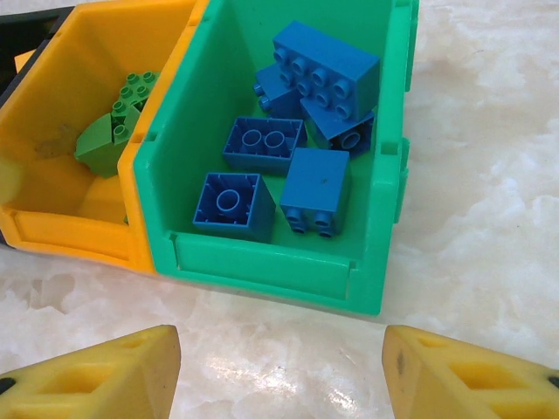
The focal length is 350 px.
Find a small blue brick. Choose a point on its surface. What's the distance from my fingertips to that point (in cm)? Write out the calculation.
Where the fingertips would meet: at (281, 342), depth ≈ 9.3 cm
Small blue brick: at (260, 144), depth ≈ 22.3 cm
Forward = object depth − fingertip depth = 22.3 − 9.3 = 13.0 cm
Right of the fingertips ≈ -1.3 cm
Down from the fingertips ≈ -8.0 cm
Straight-line distance = √(forward² + right² + down²) = √(13.0² + (-1.3)² + (-8.0)²) = 15.3 cm
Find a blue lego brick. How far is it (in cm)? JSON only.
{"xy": [236, 209], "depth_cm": 18.1}
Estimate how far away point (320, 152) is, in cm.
19.6
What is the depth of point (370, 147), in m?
0.221
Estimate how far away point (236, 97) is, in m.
0.233
